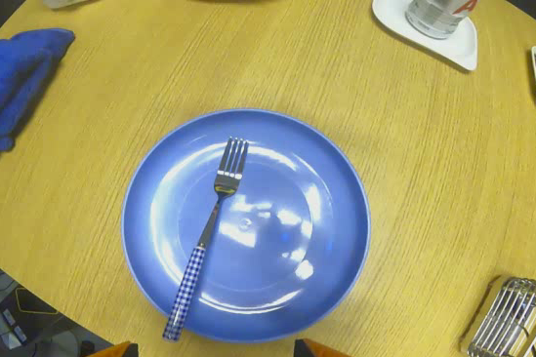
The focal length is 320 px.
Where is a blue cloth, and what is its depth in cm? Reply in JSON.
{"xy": [8, 67], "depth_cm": 26.4}
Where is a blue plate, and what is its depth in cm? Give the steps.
Position in the image: (286, 253)
Edges: (122, 225), (368, 225)
Size in the image = 368 - 122 = 246 px
Actual size: about 20.3 cm
Distance = focal length * actual size / size in the image = 320 * 20.3 / 246 = 26.4 cm
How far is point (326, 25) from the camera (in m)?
0.28
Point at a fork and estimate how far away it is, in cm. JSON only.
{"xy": [238, 148], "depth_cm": 27.2}
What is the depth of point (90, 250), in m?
0.30
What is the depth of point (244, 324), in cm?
24.8
